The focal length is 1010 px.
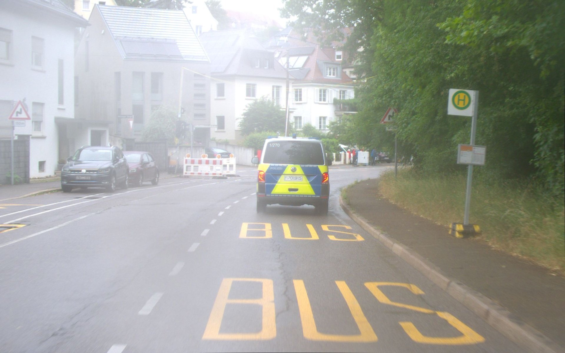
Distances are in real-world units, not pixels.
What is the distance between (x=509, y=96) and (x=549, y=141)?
4.32 metres

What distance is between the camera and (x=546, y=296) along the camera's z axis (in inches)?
400

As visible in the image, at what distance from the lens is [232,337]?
863 cm

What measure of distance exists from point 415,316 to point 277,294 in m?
1.77

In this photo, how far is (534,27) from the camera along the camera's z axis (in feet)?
50.4

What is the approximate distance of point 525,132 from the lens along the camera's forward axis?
20258 millimetres

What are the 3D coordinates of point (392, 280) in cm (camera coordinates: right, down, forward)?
(143, 135, 1281)

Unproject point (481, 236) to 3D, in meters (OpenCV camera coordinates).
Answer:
(3.43, 1.08, 17.25)

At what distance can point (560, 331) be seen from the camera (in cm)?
817

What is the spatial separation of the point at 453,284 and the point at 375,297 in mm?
967

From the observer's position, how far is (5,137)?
4057 centimetres

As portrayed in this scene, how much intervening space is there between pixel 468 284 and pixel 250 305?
2618mm

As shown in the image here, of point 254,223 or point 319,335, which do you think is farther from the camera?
point 254,223

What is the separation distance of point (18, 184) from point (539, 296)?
28696mm

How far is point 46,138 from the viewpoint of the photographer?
1784 inches

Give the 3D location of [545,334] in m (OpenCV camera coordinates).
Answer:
(2.12, 1.29, 8.09)

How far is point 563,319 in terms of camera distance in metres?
8.60

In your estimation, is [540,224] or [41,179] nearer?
[540,224]

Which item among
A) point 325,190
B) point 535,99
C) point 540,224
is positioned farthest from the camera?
point 325,190

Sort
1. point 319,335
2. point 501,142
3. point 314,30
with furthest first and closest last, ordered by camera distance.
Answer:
1. point 314,30
2. point 501,142
3. point 319,335

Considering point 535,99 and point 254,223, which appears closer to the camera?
point 535,99

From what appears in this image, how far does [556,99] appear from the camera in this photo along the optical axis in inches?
702

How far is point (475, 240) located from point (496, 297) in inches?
287
